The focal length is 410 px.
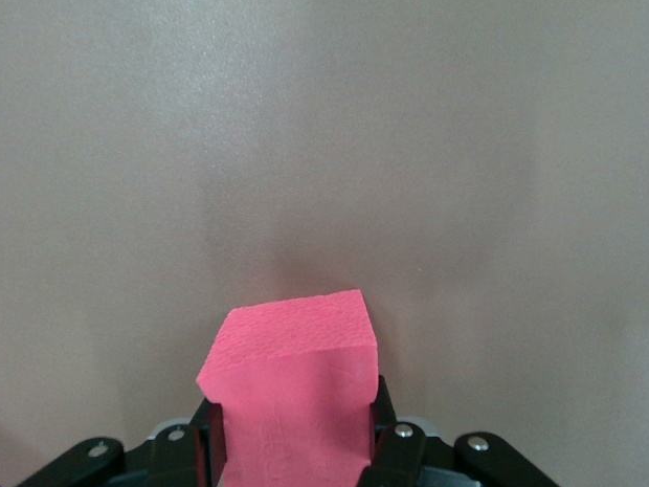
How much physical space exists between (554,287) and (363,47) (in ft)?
0.45

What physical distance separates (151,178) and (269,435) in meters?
0.12

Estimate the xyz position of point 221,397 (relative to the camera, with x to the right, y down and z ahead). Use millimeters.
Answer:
(-32, 48, 126)

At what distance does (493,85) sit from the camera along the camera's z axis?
0.17 meters

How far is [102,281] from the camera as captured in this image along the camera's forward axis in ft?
0.60

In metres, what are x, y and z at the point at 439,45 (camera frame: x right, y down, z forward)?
(0.047, -0.082, 0.167)

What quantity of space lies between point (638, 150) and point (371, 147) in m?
0.12

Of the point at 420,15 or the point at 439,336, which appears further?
the point at 439,336

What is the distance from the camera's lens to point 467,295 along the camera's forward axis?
186 mm

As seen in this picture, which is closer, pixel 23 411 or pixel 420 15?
pixel 420 15

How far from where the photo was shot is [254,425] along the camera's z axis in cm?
12.8

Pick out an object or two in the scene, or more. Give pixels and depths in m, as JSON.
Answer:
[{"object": "red block", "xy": [293, 402], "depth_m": 0.126}]

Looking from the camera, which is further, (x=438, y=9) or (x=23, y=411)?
(x=23, y=411)

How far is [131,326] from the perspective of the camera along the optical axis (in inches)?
7.33

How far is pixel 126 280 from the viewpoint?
18.3 centimetres

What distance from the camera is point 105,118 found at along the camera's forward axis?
0.17 metres

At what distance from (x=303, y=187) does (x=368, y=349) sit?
0.08 meters

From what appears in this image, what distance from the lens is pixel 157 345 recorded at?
18.8 centimetres
